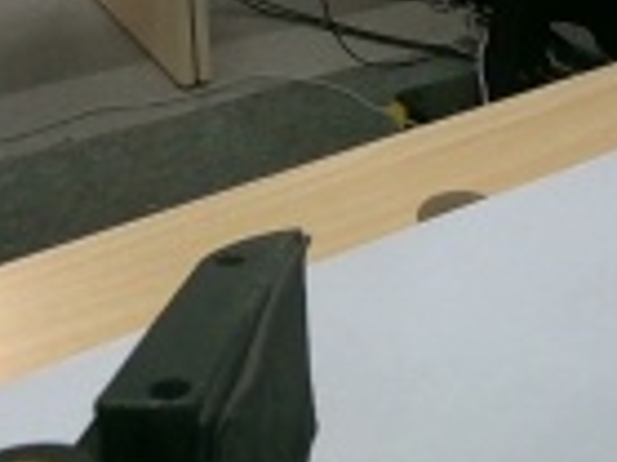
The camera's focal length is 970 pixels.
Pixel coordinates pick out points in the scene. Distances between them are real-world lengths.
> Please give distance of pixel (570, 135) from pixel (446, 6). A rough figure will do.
6 feet.
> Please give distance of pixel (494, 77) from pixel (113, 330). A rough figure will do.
5 feet.
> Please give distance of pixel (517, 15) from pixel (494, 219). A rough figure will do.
4 feet.
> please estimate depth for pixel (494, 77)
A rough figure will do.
6 feet.
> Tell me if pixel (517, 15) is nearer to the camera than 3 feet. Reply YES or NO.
NO.
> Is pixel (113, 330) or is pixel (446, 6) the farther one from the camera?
Pixel (446, 6).
